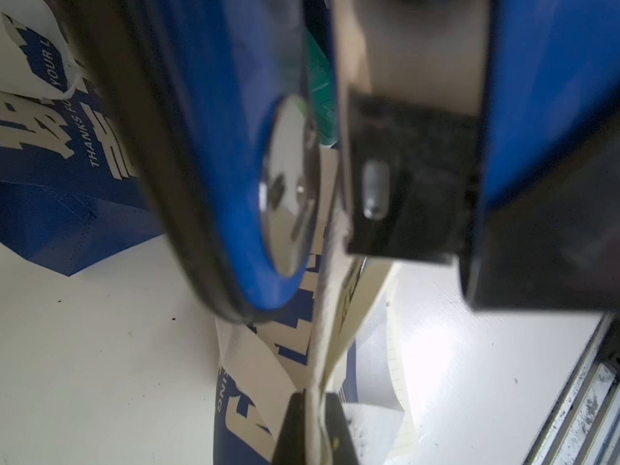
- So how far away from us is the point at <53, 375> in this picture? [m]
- I'd say 0.283 m.
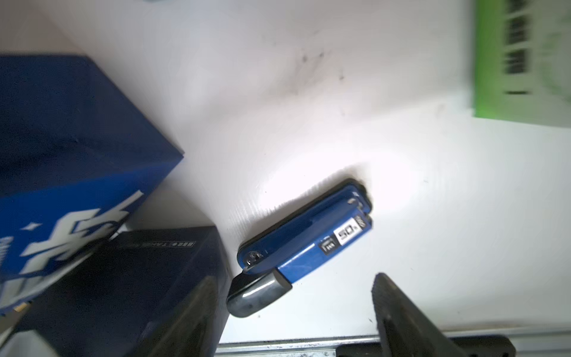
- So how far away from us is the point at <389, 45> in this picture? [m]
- I'd say 0.139 m.
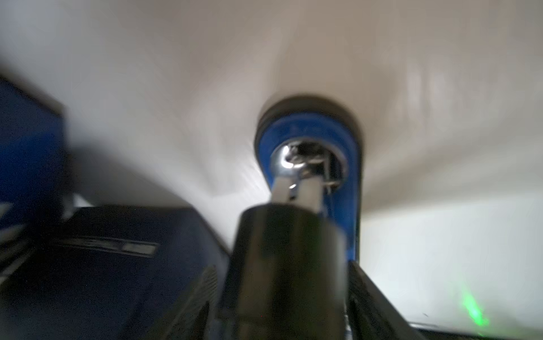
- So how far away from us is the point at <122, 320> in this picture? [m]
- I'd say 0.094 m.
